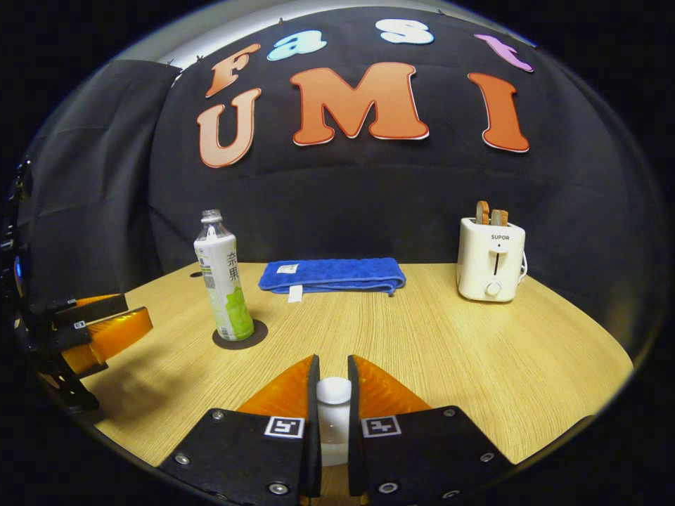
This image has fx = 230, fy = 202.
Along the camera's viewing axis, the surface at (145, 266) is 27.6 inches out.
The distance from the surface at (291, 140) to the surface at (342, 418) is 28.4 inches.
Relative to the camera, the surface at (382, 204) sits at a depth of 24.0 inches.
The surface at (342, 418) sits 3.2 inches from the camera.
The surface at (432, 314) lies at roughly 14.3 inches from the camera.
